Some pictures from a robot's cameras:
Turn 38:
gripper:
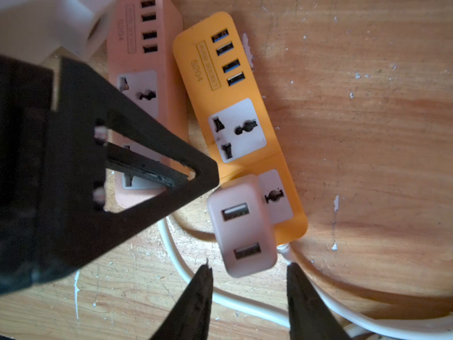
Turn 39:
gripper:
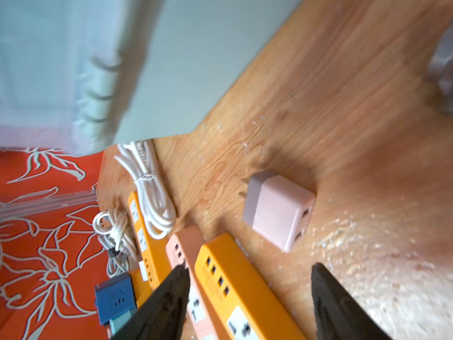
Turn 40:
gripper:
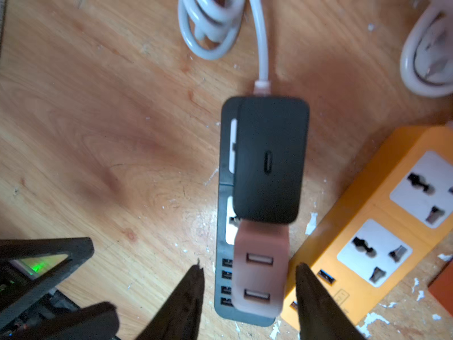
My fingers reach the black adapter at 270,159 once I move 1.1 cm right, 4.5 cm up and 3.2 cm forward.
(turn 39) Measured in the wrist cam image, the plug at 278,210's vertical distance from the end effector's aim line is 0.3 cm up.
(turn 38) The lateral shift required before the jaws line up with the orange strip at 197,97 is 3.9 cm left.
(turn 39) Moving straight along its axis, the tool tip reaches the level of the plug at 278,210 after 4.3 cm.
